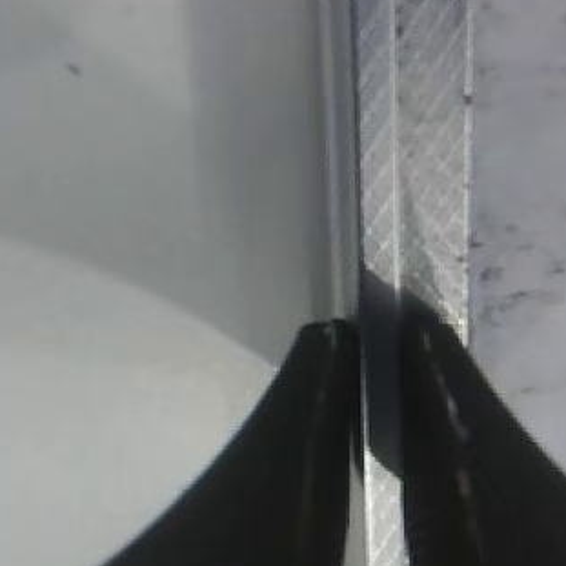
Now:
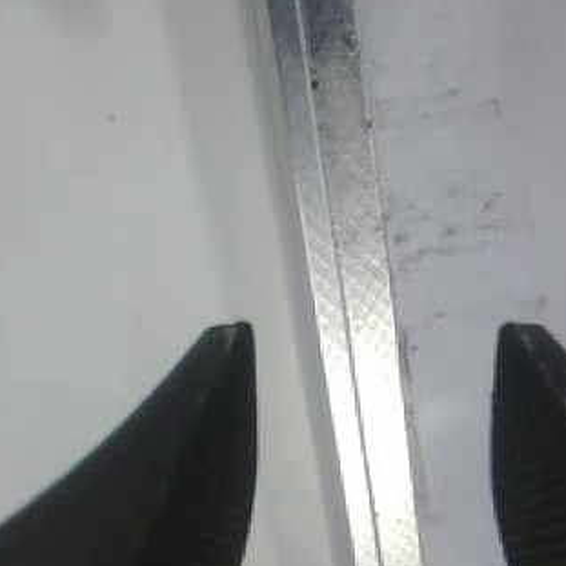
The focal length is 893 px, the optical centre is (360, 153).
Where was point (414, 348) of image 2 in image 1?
hidden
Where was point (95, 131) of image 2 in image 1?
[49, 78]
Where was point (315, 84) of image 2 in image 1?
[400, 30]
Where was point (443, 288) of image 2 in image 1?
[537, 348]
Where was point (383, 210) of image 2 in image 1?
[470, 231]
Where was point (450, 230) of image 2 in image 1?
[558, 264]
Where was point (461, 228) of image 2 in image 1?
out of view
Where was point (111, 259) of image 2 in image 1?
[59, 277]
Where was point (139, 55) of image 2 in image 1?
out of view
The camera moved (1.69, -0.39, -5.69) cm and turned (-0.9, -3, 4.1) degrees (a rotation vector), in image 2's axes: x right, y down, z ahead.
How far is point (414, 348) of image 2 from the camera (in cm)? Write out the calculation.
In image 1: hidden, so can't triangulate
Depth ≈ 18.8 cm
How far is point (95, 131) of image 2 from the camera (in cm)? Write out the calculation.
In image 1: (49, 78)
Lens distortion: small
With the camera's turn undone = (49, 78) rotated by (0.9, 3, -4.1) degrees = (95, 86)
Disparity in y = 86 − 131 = -45 px
Pixels from centre = 86 − 153 = -67 px
Depth = (focal length × move down − pixels from centre × move ahead) ÷ disparity = (893 × (-0.39) − (-67) × (-5.69)) ÷ (-45) = (-348.27 − 381.23) ÷ (-45) = -729.5 ÷ (-45) = 16.2 cm
